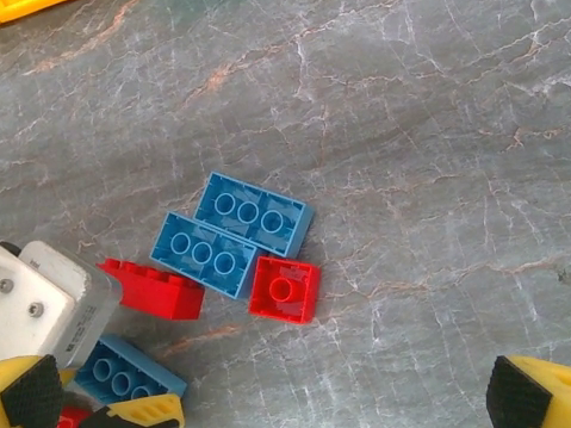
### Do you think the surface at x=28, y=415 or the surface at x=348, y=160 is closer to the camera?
the surface at x=28, y=415

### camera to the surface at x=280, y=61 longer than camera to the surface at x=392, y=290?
yes

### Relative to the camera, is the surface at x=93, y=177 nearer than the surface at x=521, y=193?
no

